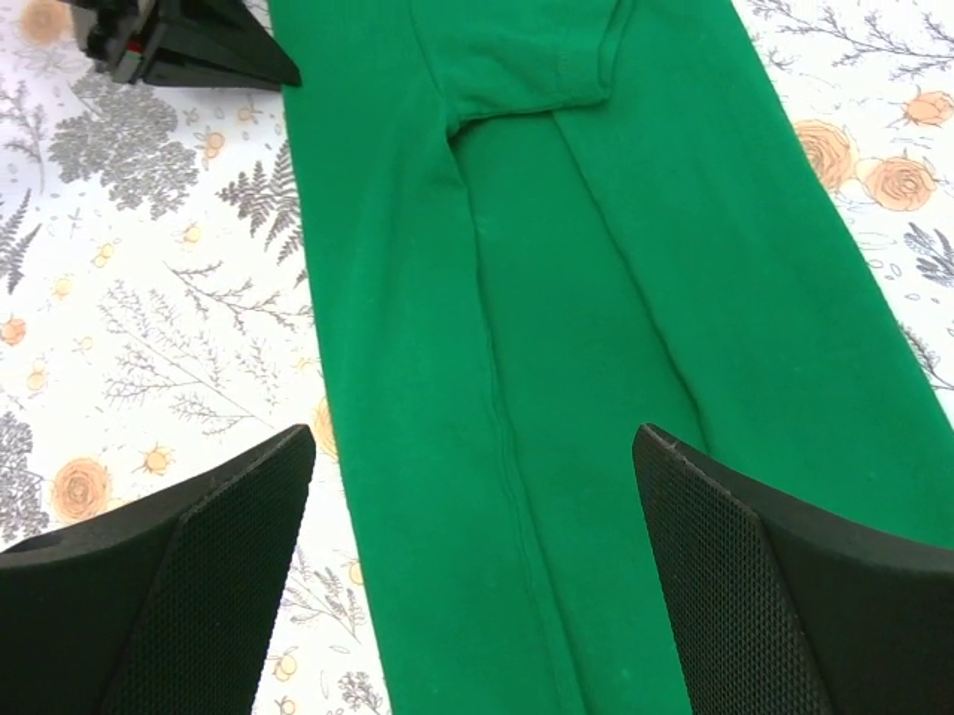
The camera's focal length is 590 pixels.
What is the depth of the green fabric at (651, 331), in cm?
28.2
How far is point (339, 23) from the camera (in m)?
0.34
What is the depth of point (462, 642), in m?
0.28
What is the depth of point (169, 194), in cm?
35.4
